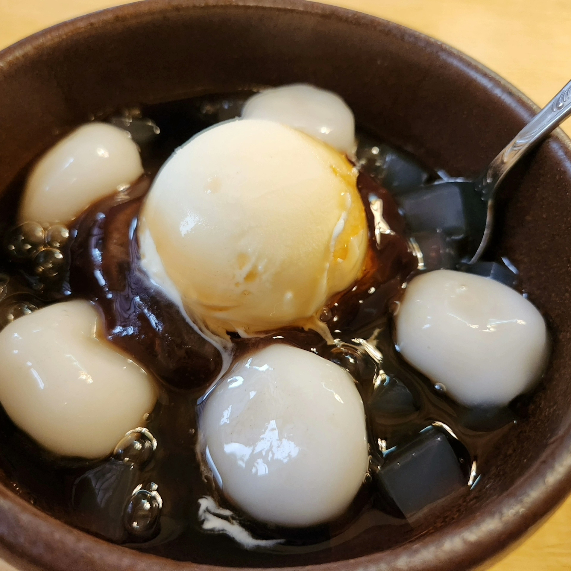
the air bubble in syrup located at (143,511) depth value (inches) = 5.6
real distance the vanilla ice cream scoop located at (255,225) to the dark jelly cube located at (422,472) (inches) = 2.2
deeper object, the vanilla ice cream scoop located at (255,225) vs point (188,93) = point (188,93)
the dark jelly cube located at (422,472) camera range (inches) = 5.8
